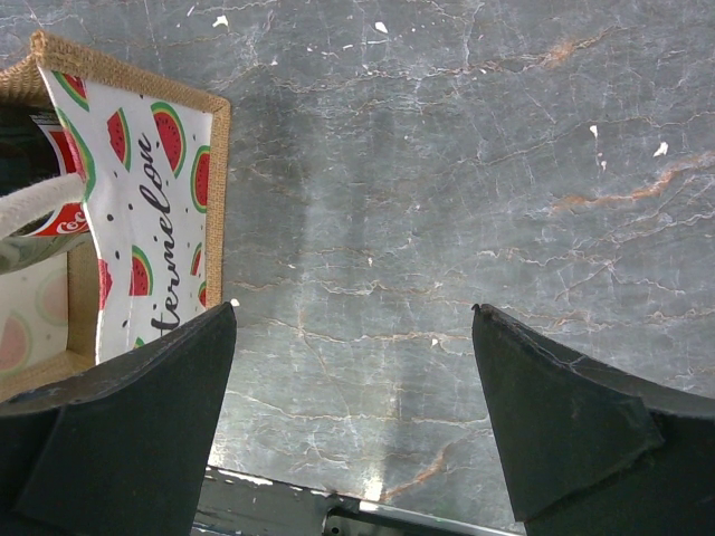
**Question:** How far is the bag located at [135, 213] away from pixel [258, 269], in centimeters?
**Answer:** around 12.7 centimeters

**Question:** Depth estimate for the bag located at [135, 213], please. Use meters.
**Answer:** around 0.216 meters

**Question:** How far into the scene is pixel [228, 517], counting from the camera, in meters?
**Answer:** around 0.382 meters

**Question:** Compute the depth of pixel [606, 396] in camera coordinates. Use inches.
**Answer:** around 2.9 inches

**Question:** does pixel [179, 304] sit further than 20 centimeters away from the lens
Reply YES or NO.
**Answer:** YES

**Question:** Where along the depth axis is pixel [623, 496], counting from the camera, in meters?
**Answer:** around 0.067 meters

